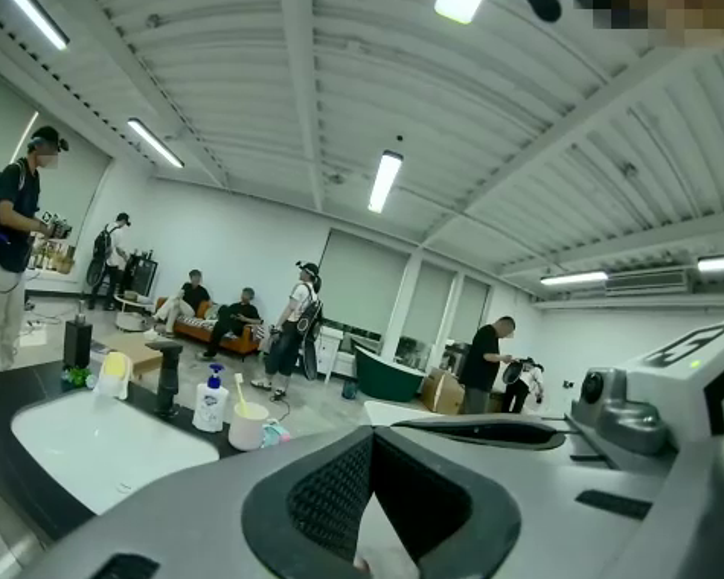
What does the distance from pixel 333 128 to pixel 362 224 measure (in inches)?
72.68

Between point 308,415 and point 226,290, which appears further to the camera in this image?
point 226,290

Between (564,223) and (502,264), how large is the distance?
1.848m

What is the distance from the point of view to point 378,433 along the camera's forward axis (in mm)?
90

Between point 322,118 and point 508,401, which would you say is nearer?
point 322,118

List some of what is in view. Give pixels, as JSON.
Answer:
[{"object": "spray bottle", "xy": [275, 435]}]

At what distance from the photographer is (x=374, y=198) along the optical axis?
2698mm

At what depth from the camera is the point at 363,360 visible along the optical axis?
3.324m

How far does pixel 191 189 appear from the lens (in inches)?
146.64

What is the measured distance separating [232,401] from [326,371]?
1.574m

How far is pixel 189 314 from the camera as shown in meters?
3.098

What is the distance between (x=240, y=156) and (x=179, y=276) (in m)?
2.300

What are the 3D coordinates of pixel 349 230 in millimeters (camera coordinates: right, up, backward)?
(-215, 1039, -4032)

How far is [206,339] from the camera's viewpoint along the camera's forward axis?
2.934m

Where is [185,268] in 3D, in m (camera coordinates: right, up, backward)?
(-3.125, 0.434, -3.531)

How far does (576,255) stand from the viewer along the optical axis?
7.981ft

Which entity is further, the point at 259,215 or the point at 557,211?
the point at 259,215

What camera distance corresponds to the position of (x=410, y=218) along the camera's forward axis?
3.583 metres
